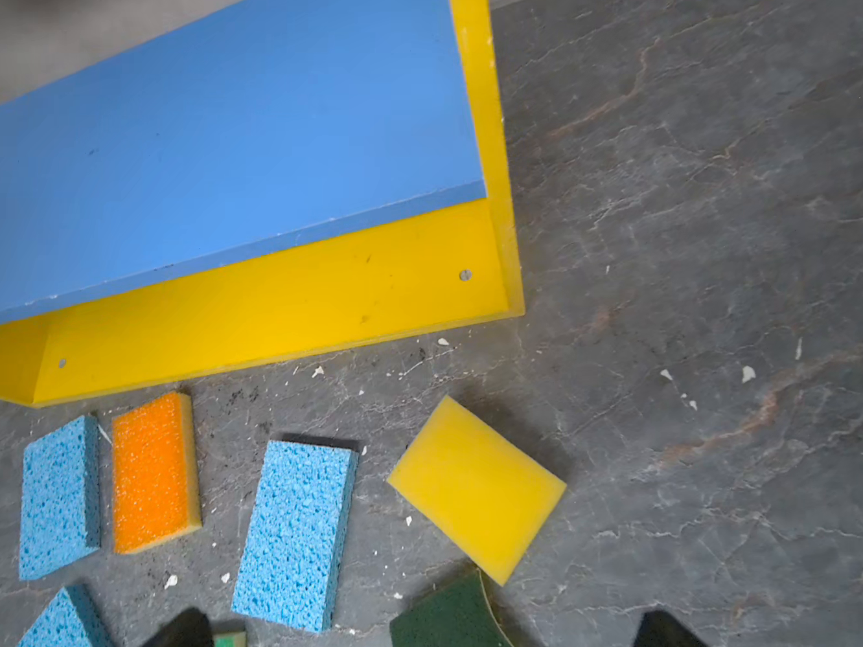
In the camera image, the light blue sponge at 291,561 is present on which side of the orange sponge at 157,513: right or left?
right
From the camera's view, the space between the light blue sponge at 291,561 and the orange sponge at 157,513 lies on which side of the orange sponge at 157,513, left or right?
right
